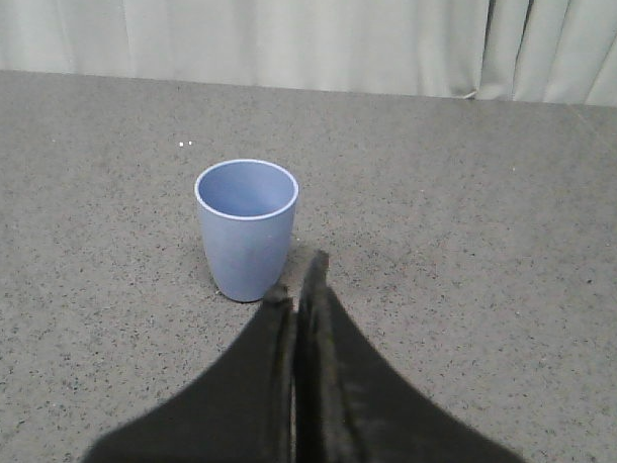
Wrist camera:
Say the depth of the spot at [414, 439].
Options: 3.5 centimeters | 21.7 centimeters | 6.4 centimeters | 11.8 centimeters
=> 6.4 centimeters
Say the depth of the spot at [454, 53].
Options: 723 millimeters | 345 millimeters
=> 723 millimeters
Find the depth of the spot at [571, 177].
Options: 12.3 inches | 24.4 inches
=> 24.4 inches
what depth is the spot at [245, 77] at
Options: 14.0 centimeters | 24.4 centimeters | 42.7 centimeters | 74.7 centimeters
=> 74.7 centimeters
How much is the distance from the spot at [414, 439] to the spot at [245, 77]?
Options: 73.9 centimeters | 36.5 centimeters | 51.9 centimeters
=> 73.9 centimeters
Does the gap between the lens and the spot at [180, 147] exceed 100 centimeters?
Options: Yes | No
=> No
